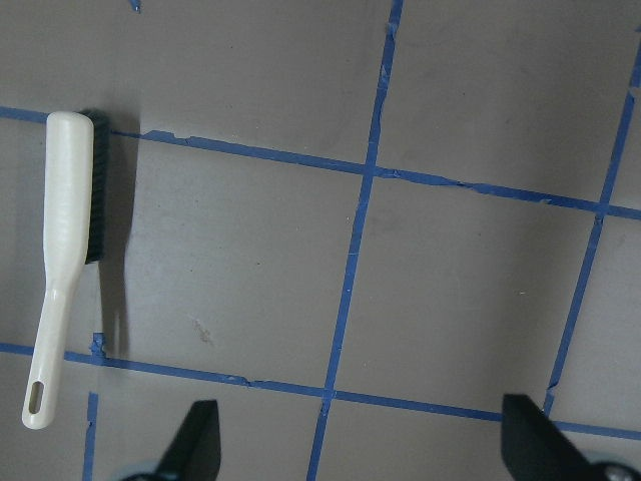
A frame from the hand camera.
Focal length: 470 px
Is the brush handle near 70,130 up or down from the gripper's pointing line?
Up.
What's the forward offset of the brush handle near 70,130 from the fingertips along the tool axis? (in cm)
25.0cm.
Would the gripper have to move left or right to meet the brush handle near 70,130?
Left.
